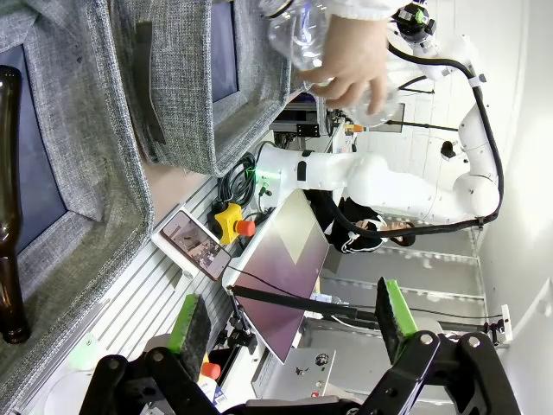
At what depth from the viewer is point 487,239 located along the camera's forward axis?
131.12 inches

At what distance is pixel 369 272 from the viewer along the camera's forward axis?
3.625 meters

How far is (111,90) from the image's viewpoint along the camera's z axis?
19.7cm

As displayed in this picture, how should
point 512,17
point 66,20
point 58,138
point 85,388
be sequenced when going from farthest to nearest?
point 512,17
point 85,388
point 58,138
point 66,20

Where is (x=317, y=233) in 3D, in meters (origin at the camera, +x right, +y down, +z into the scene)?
(0.172, 0.088, 1.295)

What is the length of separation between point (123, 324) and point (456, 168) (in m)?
3.709

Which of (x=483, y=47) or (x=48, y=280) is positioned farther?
(x=483, y=47)

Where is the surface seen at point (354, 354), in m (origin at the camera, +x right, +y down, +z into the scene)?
(0.842, 1.527, 3.056)

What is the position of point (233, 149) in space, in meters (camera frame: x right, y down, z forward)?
(-0.053, -0.079, 0.379)

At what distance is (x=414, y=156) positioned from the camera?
11.039ft

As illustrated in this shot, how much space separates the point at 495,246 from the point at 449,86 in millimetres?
1928

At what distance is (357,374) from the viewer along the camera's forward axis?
2.864 m

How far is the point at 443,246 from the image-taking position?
3.727m

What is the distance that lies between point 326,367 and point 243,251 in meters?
0.510

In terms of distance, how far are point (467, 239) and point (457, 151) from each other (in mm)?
2159

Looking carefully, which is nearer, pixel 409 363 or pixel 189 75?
pixel 409 363

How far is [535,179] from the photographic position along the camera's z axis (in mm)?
2205

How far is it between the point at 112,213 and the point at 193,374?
0.216m

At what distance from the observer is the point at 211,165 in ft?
1.016

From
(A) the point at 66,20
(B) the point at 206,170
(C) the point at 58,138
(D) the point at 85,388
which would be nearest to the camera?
(A) the point at 66,20

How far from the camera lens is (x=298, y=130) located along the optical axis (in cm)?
207.9

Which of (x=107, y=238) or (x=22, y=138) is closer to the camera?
(x=22, y=138)

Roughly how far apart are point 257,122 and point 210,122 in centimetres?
17.7
